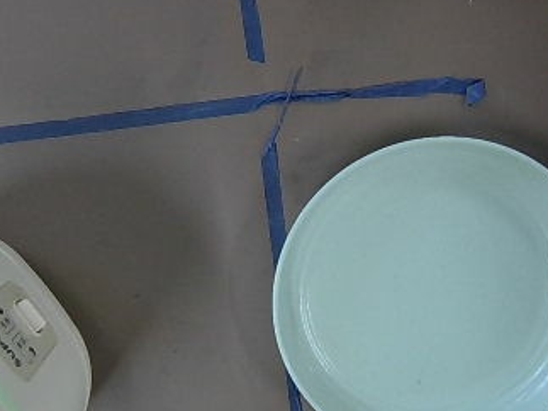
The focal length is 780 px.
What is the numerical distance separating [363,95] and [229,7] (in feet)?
0.315

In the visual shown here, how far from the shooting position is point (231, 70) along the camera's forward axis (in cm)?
47.4

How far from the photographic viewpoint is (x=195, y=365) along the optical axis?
50.9 centimetres

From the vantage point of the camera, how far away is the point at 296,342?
488 mm

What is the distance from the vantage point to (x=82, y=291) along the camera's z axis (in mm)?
499

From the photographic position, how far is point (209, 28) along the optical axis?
46.9 cm

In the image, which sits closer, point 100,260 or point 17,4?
point 17,4

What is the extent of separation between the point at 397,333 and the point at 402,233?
0.215ft

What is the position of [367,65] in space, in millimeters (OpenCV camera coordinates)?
(56, -85, 473)

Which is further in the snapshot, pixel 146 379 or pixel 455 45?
pixel 146 379

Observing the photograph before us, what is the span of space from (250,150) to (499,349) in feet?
0.667

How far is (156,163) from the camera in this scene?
0.484m

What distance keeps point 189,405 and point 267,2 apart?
10.27 inches

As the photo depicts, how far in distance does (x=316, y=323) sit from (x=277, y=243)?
5.6 cm

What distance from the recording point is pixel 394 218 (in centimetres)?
48.3

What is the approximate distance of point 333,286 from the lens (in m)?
0.489

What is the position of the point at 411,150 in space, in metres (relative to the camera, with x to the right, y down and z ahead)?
(0.082, -0.033, 0.466)

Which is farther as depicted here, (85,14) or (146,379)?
(146,379)

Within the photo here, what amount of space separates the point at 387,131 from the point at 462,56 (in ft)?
0.207

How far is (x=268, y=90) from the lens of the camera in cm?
47.6

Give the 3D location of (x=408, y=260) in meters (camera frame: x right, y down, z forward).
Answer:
(0.084, 0.034, 0.489)
